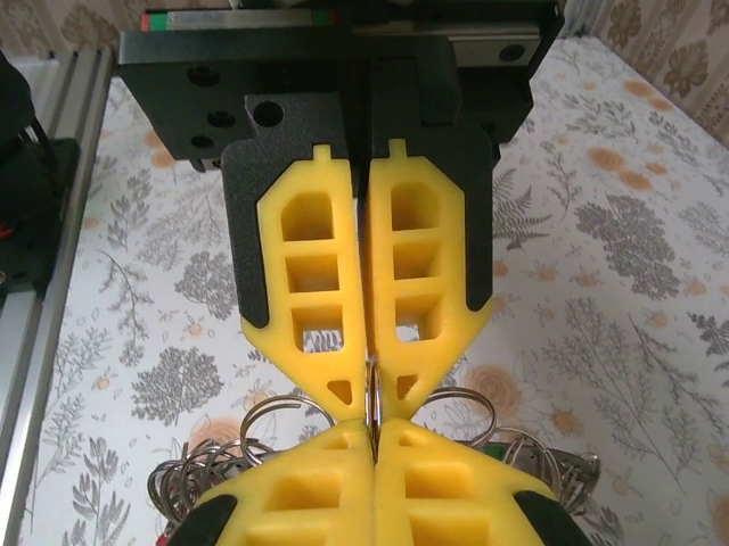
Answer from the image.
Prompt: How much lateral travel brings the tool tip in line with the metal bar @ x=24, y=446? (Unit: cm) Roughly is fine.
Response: left by 22

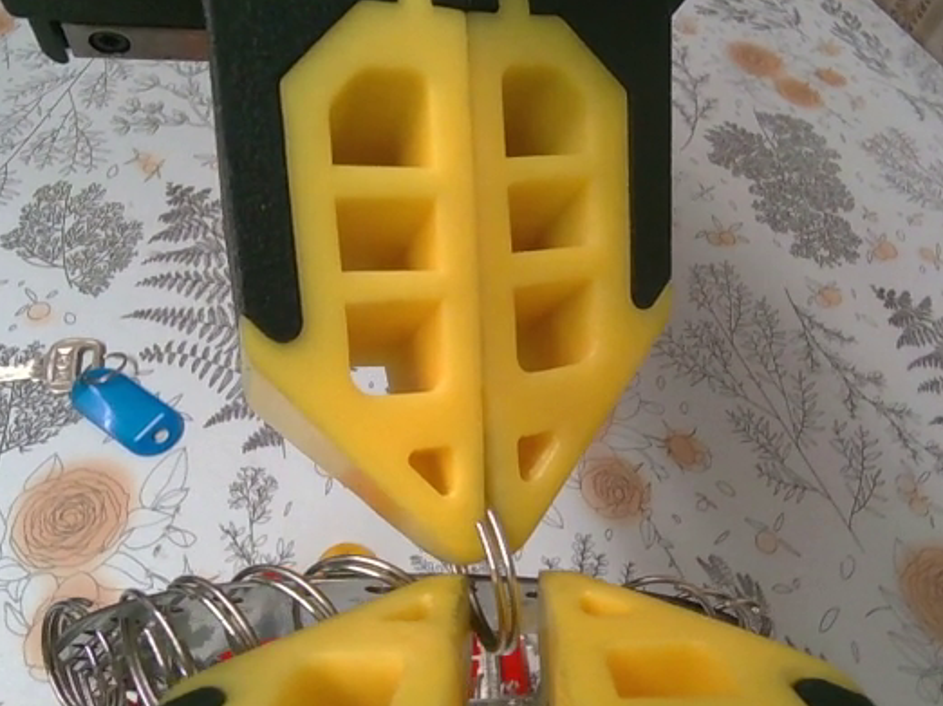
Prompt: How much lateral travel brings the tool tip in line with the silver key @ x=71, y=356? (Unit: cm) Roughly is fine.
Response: left by 17

